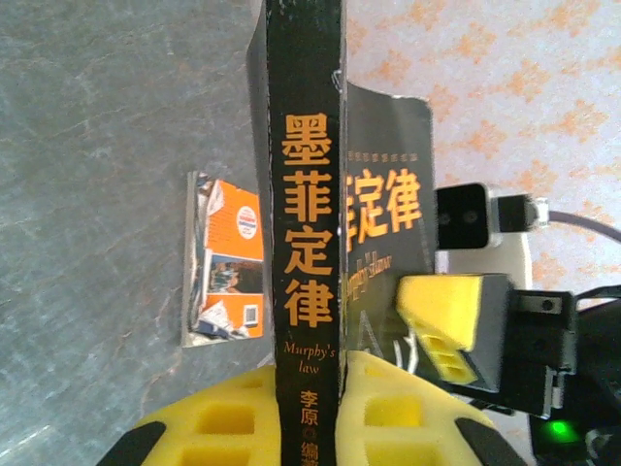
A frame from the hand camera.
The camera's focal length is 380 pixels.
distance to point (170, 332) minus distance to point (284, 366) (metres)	0.377
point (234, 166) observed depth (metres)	0.584
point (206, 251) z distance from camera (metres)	0.493
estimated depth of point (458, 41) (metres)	0.575
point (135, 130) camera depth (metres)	0.430
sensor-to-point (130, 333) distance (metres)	0.401
